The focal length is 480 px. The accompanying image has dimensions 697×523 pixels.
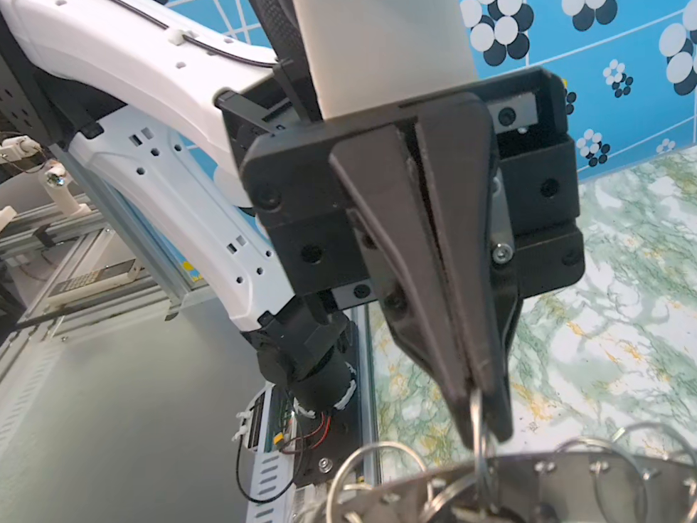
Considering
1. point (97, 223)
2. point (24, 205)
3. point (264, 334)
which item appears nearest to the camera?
point (264, 334)

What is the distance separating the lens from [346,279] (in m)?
0.172

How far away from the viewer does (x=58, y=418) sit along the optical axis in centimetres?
75.8

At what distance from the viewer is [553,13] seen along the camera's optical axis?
63.7 centimetres

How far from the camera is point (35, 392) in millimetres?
823

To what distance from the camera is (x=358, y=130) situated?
0.140 m

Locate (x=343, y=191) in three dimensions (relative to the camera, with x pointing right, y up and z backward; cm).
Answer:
(0.0, 1.8, -13.6)

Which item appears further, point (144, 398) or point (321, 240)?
point (144, 398)

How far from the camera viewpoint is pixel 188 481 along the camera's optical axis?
1.927ft

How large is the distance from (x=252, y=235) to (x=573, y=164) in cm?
36.7

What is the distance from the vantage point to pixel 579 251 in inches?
6.06

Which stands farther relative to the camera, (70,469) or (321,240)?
(70,469)

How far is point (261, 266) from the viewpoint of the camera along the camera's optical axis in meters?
0.480

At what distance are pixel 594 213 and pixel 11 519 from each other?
77.7 centimetres

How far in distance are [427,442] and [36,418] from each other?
0.549 meters

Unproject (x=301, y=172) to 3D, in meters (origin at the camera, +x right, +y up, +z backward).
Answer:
(-0.011, 0.024, -0.146)

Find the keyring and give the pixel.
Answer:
(644, 498)

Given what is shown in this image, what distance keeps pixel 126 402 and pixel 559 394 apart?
55.5 cm
